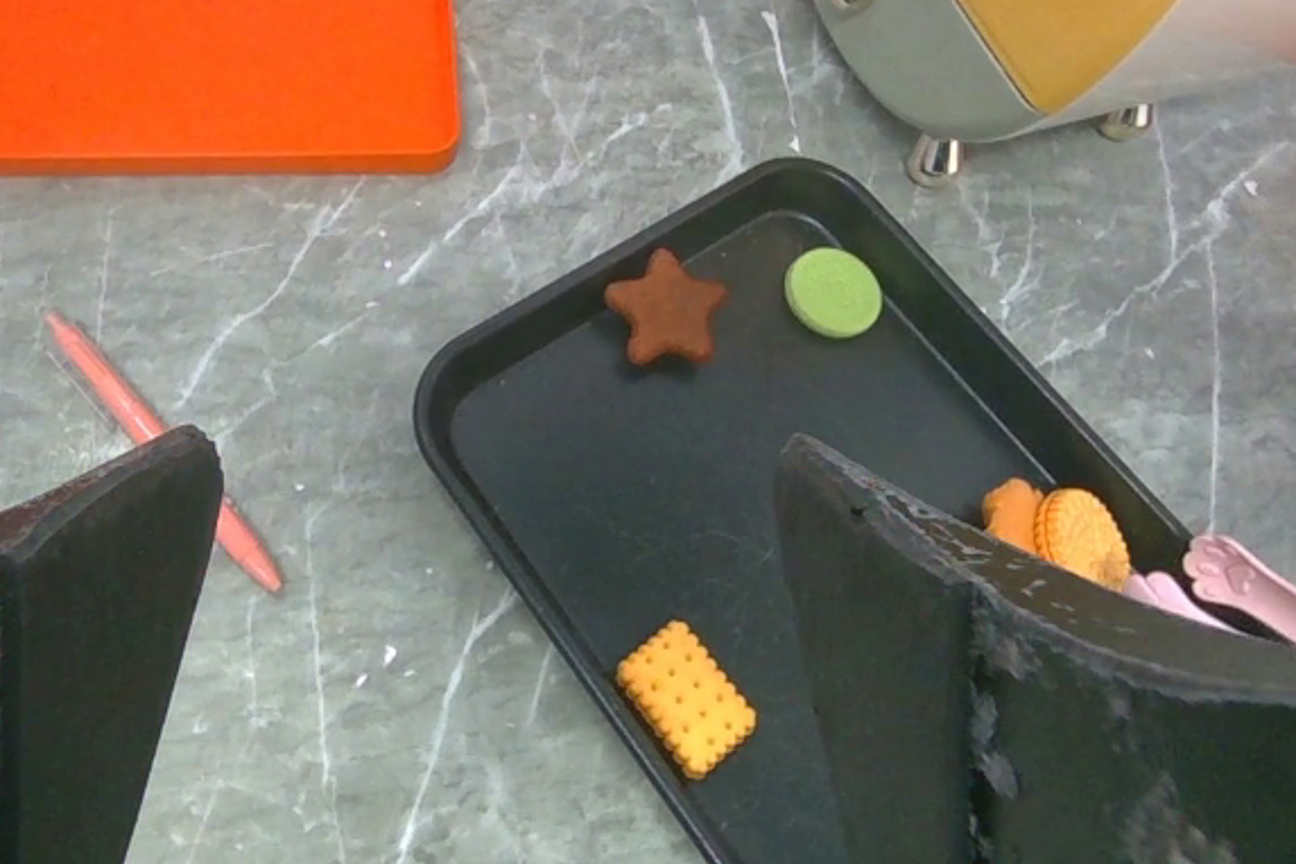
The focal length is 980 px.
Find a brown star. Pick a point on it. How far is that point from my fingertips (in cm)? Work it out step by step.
Where the fingertips would meet: pixel (490, 447), depth ≈ 14.9 cm
Brown star: pixel (670, 301), depth ≈ 41.3 cm
Ahead = object depth - fingertip depth = 41.3 - 14.9 = 26.4 cm
Right of the fingertips ≈ 6.5 cm
Down from the fingertips ≈ -3.0 cm
Straight-line distance = √(ahead² + right² + down²) = √(26.4² + 6.5² + (-3.0)²) = 27.4 cm
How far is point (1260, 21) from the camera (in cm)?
36.7
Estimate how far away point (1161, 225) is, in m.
0.500
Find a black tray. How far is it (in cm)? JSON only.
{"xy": [602, 460], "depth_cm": 39.8}
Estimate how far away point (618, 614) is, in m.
0.371
